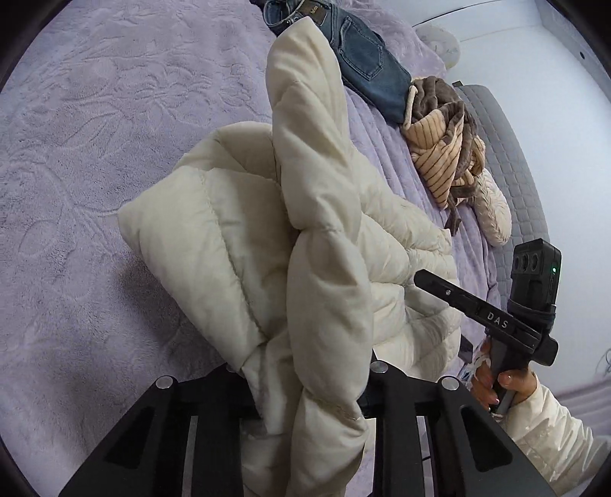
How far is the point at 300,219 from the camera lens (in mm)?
69

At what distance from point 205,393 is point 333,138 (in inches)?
3.75

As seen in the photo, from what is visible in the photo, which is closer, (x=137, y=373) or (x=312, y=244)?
(x=312, y=244)

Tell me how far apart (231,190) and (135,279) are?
0.083m

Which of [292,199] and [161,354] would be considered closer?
[292,199]

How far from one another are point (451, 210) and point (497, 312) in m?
0.481

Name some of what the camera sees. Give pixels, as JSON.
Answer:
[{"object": "jeans", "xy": [363, 57]}]

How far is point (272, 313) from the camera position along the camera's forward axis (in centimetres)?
7.8

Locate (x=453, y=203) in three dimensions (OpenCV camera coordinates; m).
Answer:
(0.405, -0.156, 0.547)

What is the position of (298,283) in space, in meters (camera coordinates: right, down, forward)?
(-0.003, 0.007, 0.069)

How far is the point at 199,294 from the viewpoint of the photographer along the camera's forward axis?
69 mm

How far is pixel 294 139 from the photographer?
6.8cm

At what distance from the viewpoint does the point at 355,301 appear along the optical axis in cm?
6.4

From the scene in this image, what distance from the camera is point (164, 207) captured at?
6.7 centimetres

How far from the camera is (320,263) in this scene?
6.5cm

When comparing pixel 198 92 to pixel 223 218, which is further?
pixel 198 92

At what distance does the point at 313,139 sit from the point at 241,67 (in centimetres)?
21.1

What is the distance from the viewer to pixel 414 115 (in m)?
0.469
